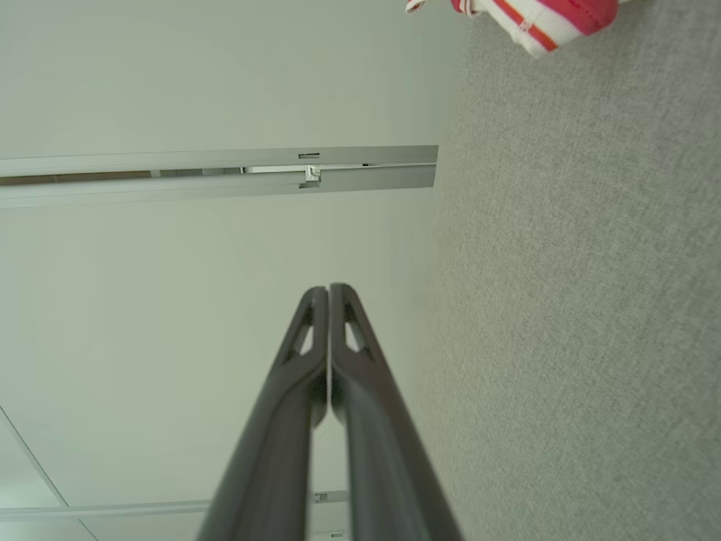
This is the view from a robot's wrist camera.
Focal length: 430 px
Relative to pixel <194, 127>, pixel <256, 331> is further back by 24 centimetres.
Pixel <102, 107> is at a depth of 62 centimetres.
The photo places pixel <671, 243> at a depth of 16 centimetres.
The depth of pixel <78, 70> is 59 centimetres.
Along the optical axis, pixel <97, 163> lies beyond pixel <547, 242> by 43 centimetres.
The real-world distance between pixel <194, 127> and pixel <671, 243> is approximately 66 centimetres.
